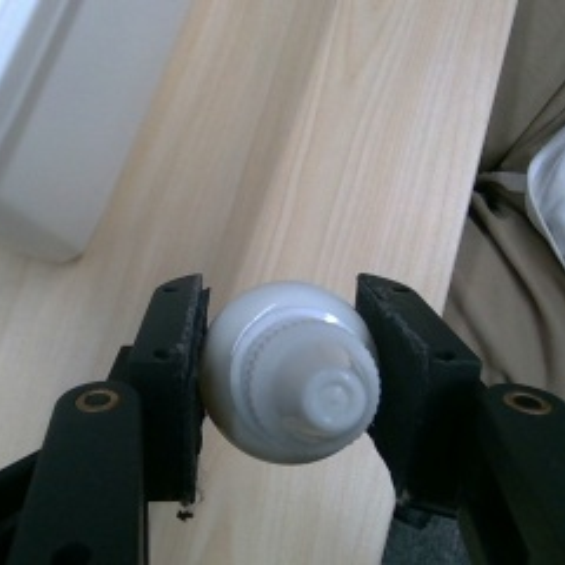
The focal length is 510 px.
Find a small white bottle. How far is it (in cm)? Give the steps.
Pixel: (290, 368)
Endpoints: (276, 282), (302, 462)
Apparent span = sqrt((302 - 276)^2 + (462 - 282)^2) = 182 px
Real span: about 3.0 cm
Distance from the camera = focal length * real span / apparent span = 510 * 3.0 / 182 = 8.4 cm
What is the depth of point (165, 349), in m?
0.079
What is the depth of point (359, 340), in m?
0.081
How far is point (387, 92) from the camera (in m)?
0.248
